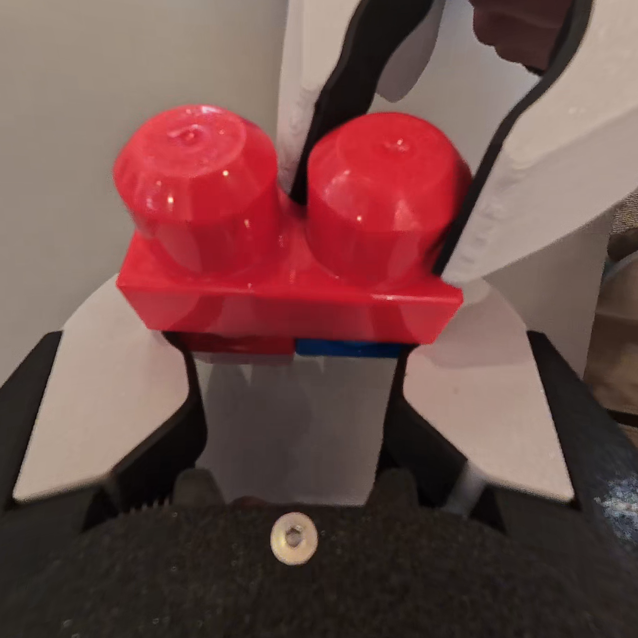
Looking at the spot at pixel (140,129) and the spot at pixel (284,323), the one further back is the spot at pixel (284,323).
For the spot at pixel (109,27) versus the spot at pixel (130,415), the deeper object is the spot at pixel (109,27).
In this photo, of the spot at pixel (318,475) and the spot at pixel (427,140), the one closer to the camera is the spot at pixel (427,140).
